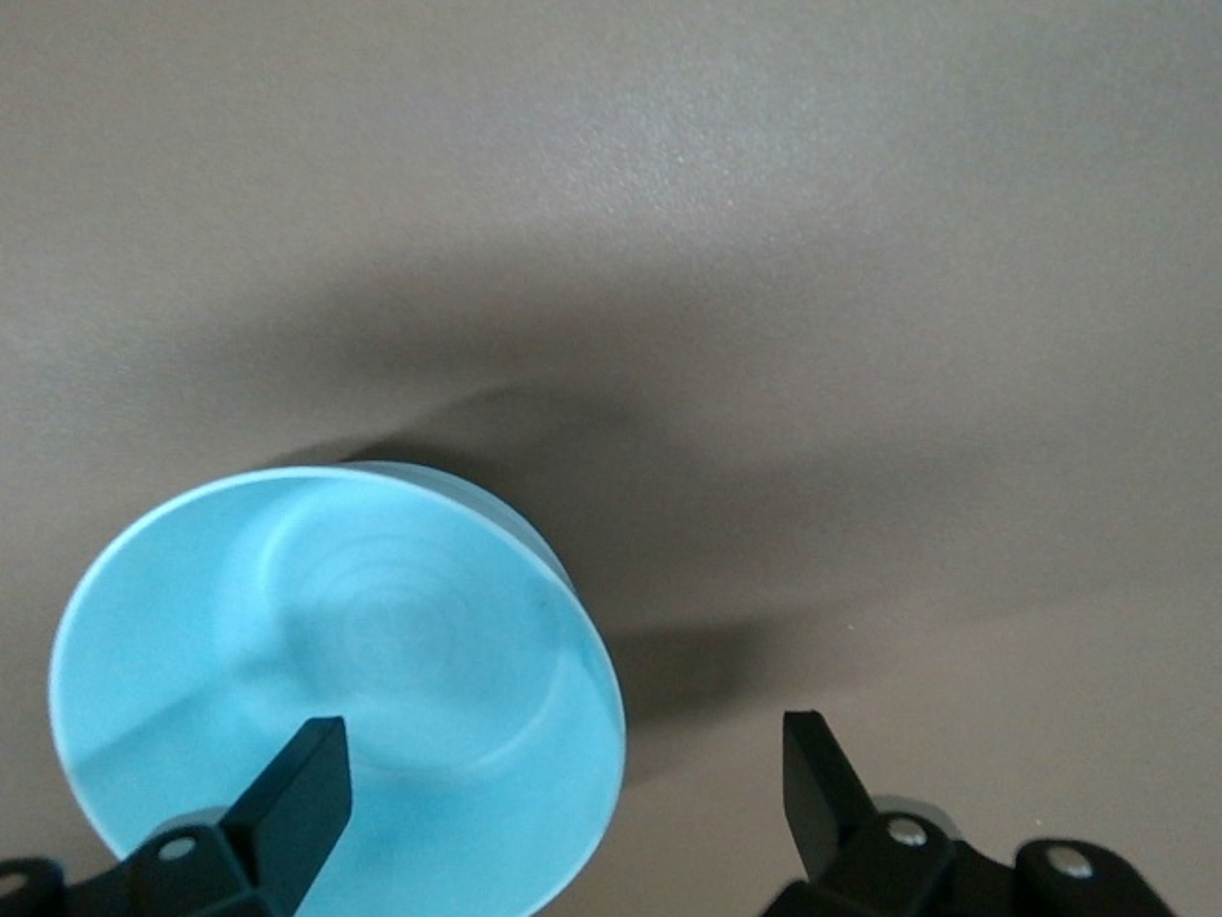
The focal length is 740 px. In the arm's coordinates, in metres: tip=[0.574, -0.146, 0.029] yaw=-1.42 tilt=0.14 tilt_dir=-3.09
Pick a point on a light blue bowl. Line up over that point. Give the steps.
Light blue bowl: at (375, 593)
Spot straight below the gripper: (573, 675)
Error right in the image ~ -0.052 m
Error up in the image ~ 0.018 m
Image right, in the arm's axes = (cos(yaw), sin(yaw)) = (cos(-1.42), sin(-1.42)) = (0.150, -0.989)
Image up, in the arm's axes = (-sin(yaw), cos(yaw)) = (0.989, 0.150)
Move = error right * image right + error up * image up = -0.052 * (0.150, -0.989) + 0.018 * (0.989, 0.150) = (0.010, 0.054) m
Target = tip + move = (0.574, -0.146) + (0.010, 0.054) = (0.584, -0.092) m
Distance to move = sqrt(0.010**2 + 0.054**2) = 0.055 m
Lined up already (within 0.02 m)? 0.055 >= 0.02, so no
